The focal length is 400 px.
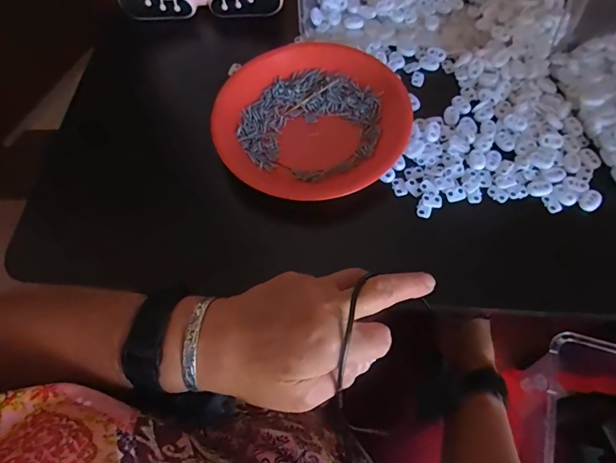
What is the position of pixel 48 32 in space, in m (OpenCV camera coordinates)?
(-0.666, -0.511, 1.041)

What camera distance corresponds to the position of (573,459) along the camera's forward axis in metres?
0.496

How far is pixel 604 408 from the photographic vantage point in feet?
1.658

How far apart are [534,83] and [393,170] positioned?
0.182 m

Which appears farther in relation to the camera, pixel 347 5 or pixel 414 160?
pixel 347 5

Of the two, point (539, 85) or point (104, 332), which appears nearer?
point (104, 332)

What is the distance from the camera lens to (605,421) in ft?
1.637

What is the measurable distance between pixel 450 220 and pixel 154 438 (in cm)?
29.3

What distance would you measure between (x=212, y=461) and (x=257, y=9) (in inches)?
18.78

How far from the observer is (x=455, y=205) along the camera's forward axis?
37.8 centimetres

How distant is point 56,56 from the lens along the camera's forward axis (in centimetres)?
112.2

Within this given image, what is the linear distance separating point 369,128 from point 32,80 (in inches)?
47.13

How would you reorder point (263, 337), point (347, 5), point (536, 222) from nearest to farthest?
point (263, 337), point (536, 222), point (347, 5)

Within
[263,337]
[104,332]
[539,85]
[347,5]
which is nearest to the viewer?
[263,337]

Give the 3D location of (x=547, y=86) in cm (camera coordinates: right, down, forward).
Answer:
(25.1, -15.1, 41.6)

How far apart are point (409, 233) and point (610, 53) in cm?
28.7

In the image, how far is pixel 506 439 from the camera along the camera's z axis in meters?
0.335

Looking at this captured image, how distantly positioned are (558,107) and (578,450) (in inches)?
16.45

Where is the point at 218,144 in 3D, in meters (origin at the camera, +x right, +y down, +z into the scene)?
(-0.089, -0.087, 0.403)

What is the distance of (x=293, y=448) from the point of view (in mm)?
298

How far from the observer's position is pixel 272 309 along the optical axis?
0.849ft

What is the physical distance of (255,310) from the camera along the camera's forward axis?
10.31 inches

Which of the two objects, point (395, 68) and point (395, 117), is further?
point (395, 68)
